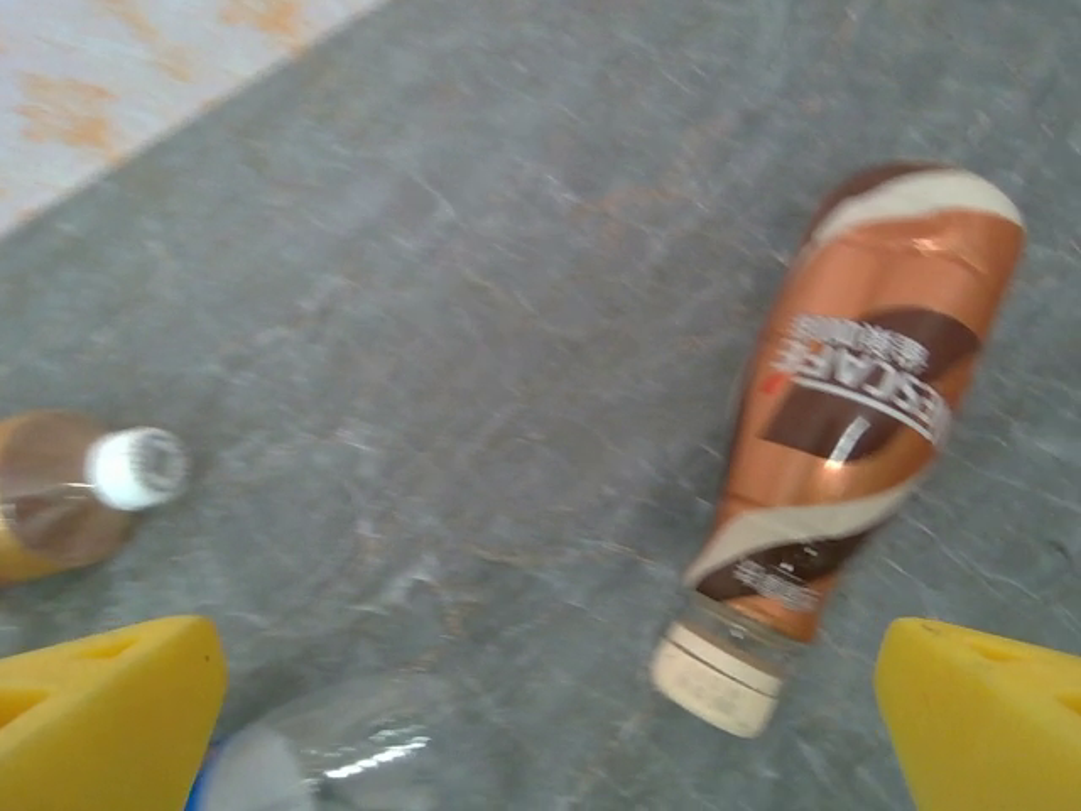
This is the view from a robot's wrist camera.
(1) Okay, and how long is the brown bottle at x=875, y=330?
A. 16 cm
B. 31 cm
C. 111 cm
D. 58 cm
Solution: A. 16 cm
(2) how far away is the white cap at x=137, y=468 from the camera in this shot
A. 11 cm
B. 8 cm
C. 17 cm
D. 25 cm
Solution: D. 25 cm
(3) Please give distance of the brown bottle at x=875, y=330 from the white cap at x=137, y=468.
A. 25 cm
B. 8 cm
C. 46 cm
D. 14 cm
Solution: A. 25 cm
